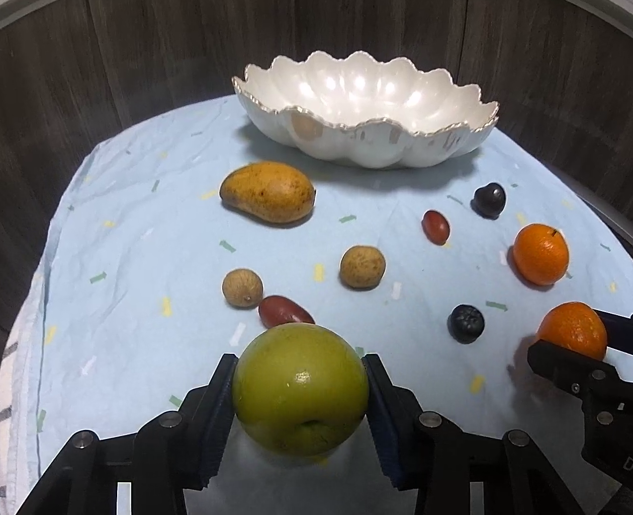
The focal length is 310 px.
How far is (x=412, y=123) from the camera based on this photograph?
0.343 meters

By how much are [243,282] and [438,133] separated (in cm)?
17.2

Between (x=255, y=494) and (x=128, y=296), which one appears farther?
(x=128, y=296)

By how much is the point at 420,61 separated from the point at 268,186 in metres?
0.477

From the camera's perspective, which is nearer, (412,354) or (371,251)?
(412,354)

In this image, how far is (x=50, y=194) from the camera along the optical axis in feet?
1.141

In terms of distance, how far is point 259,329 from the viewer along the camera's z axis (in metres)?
0.162

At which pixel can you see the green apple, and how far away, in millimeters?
[299, 388], 81 millimeters

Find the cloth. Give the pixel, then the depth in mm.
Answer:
(127,222), 223 mm

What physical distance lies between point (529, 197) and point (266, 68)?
584 millimetres

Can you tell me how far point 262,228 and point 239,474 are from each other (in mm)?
161

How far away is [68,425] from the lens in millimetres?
110

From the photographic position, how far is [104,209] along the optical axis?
0.235 m

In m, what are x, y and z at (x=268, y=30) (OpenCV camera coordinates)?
(-0.093, -0.493, 0.529)

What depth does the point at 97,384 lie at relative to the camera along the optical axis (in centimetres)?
13.0

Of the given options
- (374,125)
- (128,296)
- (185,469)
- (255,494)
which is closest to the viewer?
(185,469)

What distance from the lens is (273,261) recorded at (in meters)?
0.197

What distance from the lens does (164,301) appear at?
0.172 m

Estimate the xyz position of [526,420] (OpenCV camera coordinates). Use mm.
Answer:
(114, 83, 120)
